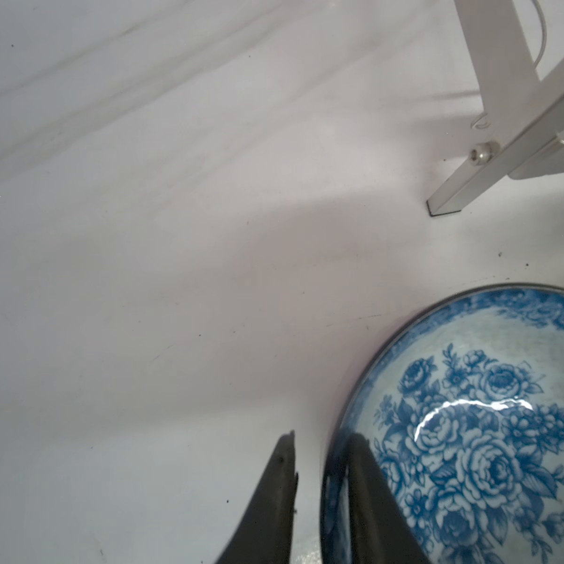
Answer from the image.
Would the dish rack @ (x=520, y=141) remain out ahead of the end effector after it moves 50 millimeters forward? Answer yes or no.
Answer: Yes.
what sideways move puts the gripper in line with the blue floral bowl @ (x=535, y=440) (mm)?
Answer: Right: 78 millimeters.
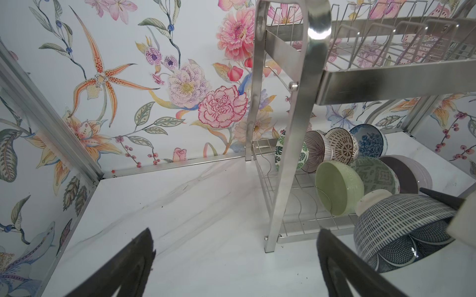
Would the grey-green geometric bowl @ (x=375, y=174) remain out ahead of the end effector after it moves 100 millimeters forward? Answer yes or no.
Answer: Yes.
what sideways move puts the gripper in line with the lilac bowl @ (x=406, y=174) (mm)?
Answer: Right: 368 millimeters.
